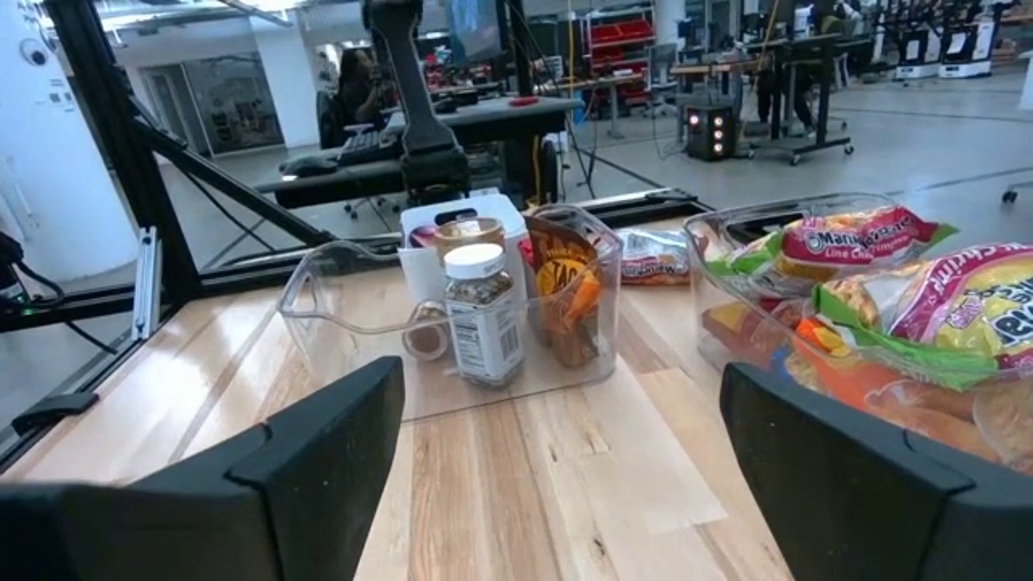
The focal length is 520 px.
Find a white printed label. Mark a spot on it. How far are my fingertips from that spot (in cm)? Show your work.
Where the fingertips would meet: at (568, 383), depth ≈ 10.9 cm
White printed label: at (486, 333), depth ≈ 38.4 cm
Forward = object depth - fingertip depth = 38.4 - 10.9 = 27.5 cm
Right of the fingertips ≈ -3.3 cm
Down from the fingertips ≈ 1.0 cm
Distance = sqrt(forward^2 + right^2 + down^2) = sqrt(27.5^2 + (-3.3)^2 + 1.0^2) = 27.7 cm
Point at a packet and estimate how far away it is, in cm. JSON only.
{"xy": [827, 247], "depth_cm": 33.5}
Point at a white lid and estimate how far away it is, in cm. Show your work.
Position in the image: (475, 260)
Edges: (444, 261), (504, 261)
Apparent span = 504 - 444 = 60 px
Real span ≈ 4.5 cm
Depth = focal length * real span / apparent span = 520 * 4.5 / 60 = 39.0 cm
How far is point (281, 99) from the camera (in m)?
4.839
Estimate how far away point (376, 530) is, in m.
0.306
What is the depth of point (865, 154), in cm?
433.9
